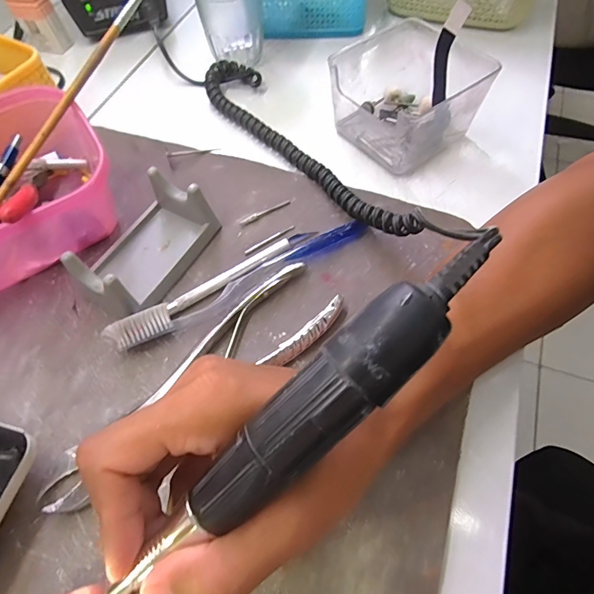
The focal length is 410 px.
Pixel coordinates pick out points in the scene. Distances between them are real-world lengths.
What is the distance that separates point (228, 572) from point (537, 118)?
0.410m

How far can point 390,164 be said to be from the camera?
0.325m

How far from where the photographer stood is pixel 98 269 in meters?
0.288

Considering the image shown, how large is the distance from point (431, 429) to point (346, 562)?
0.082 m

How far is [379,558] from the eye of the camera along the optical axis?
0.653 ft

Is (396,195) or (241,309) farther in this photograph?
(396,195)

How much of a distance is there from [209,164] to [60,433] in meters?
0.227

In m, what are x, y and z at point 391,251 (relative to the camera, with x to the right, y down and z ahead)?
(0.068, -0.033, 0.293)

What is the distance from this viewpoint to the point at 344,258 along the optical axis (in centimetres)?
29.0

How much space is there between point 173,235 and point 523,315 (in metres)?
0.231

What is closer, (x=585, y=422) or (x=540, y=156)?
(x=540, y=156)

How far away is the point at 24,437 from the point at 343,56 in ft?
1.090

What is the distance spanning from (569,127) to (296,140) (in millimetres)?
1364

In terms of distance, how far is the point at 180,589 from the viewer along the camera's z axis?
132 millimetres

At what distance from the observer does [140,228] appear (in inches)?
12.05

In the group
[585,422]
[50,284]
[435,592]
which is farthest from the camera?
[585,422]

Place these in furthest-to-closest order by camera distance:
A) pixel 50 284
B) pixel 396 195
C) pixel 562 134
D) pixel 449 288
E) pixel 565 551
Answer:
1. pixel 562 134
2. pixel 565 551
3. pixel 396 195
4. pixel 50 284
5. pixel 449 288

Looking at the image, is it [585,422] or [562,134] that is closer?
[585,422]

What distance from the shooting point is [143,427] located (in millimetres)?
140

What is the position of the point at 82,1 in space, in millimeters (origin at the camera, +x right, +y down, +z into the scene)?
(-220, -302, 418)

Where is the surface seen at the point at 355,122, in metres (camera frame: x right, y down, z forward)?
(0.050, -0.150, 0.352)

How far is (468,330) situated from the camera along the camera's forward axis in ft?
0.664

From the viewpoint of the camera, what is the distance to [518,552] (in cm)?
38.1
